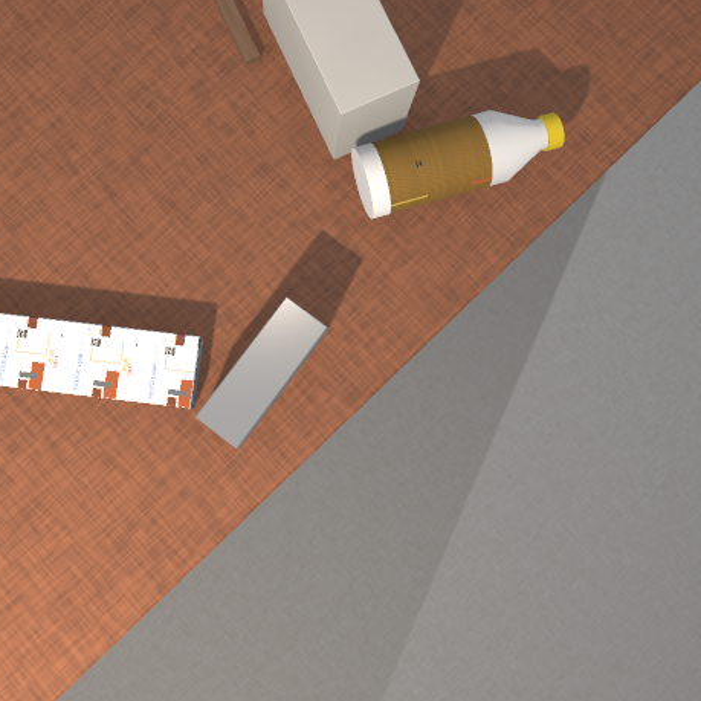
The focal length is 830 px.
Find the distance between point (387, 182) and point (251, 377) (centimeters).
19
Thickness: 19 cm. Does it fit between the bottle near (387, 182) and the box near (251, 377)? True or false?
false
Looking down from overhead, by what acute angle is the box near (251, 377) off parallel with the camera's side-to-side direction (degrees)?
54
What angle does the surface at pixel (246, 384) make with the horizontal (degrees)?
0
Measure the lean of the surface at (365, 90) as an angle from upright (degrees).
90
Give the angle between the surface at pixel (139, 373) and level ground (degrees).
0
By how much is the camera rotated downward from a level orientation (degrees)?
84
